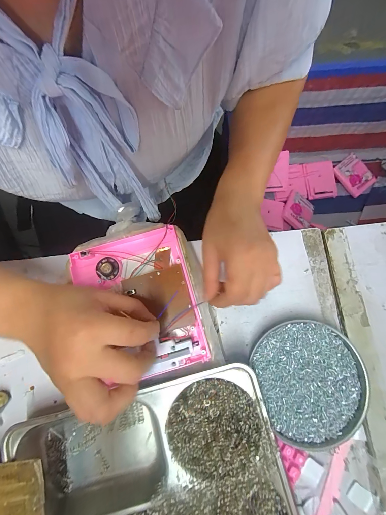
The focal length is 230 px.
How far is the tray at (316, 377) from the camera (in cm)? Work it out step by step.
Opposite edges: (309, 320), (309, 451)
Physical size ≈ 15.6 cm
Apparent size = 451 − 320 = 131 px
Depth = focal length × physical size / apparent size = 230 × 15.6 / 131 = 27.4 cm
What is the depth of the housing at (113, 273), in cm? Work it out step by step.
Opposite edges: (119, 231), (168, 372)
Physical size ≈ 17.9 cm
Apparent size = √((168 − 119)² + (372 − 231)²) = 149 px
Depth = focal length × physical size / apparent size = 230 × 17.9 / 149 = 27.6 cm
